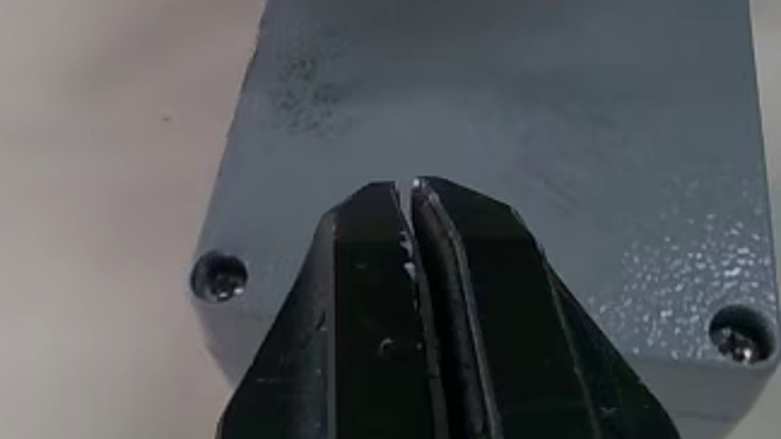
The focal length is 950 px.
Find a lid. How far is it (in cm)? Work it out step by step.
Pixel: (509, 124)
Endpoints: (227, 130), (772, 218)
Apparent span = sqrt((772 - 227)**2 + (218 - 130)**2) = 552 px
Physical span ~ 7.8 cm
Distance from the camera = focal length * physical span / apparent span = 950 * 7.8 / 552 = 13.4 cm
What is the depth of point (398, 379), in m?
0.064
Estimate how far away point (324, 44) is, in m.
0.153
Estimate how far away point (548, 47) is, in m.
0.147
